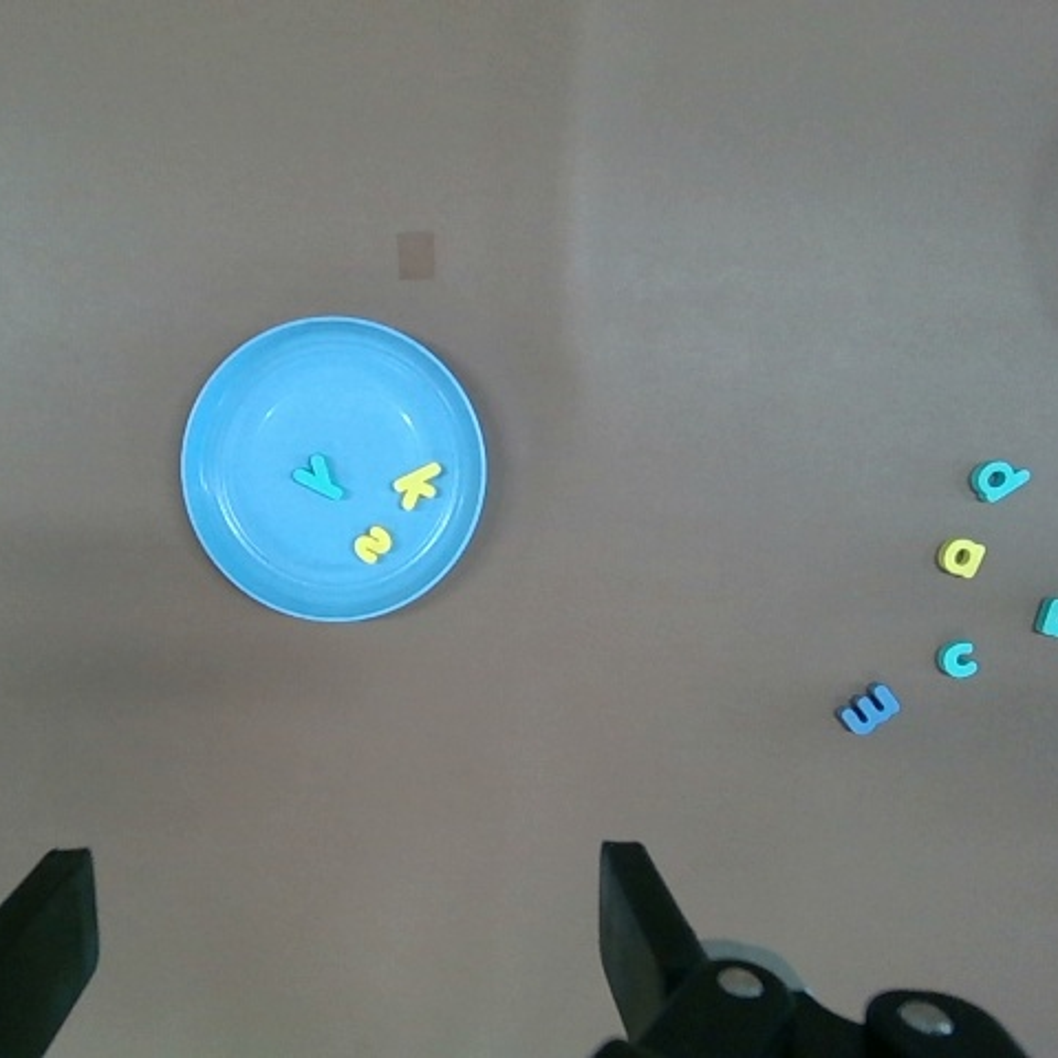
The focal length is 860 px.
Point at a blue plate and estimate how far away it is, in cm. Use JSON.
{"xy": [318, 497], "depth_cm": 57.4}
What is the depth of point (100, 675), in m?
0.603
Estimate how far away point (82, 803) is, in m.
0.618
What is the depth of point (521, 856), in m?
0.619
